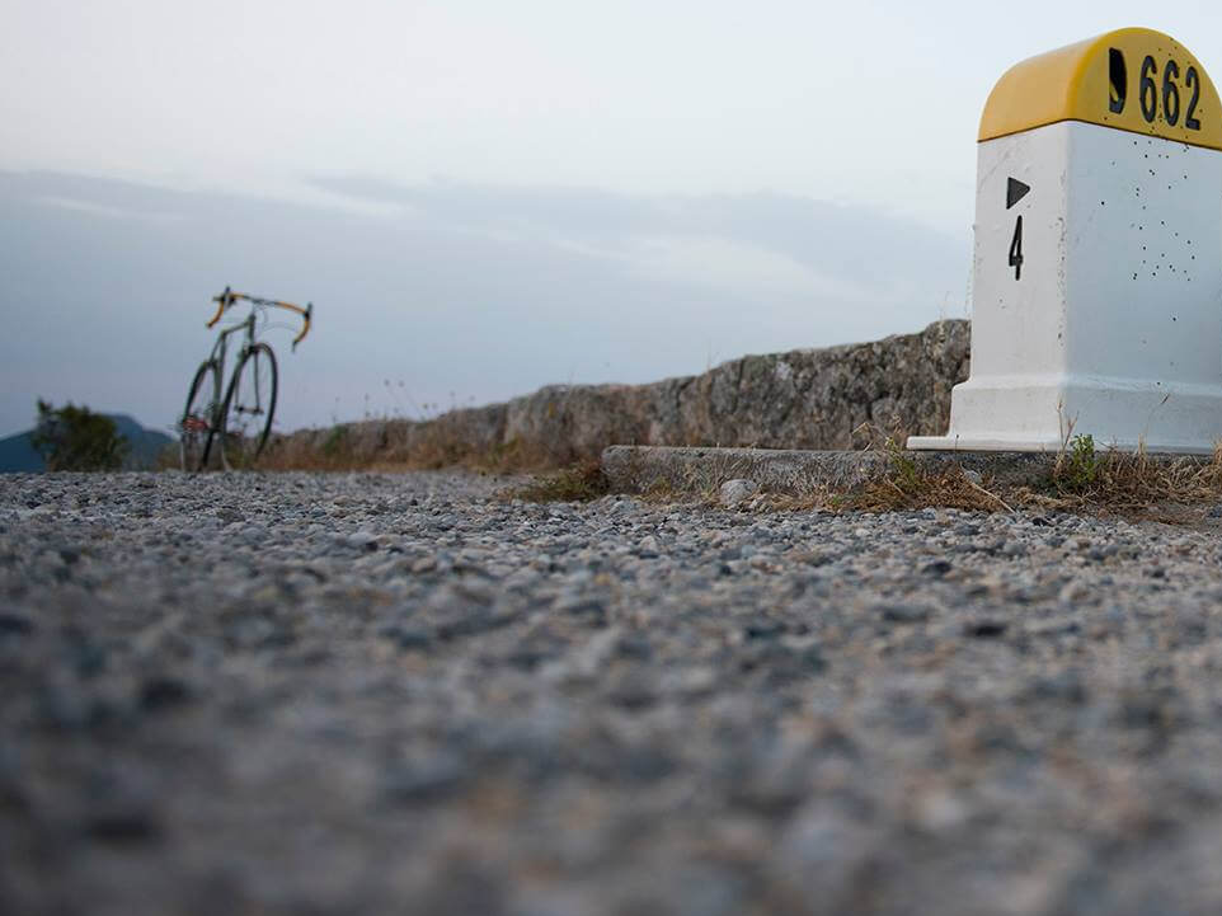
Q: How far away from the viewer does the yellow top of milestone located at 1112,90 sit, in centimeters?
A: Maybe 380.0 cm.
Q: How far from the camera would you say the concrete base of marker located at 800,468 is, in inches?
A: Somewhere near 143.5 in.
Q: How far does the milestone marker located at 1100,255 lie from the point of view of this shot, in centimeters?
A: It's about 377.7 cm away.
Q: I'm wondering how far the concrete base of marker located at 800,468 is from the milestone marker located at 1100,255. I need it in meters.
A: About 0.696 m, straight-line.
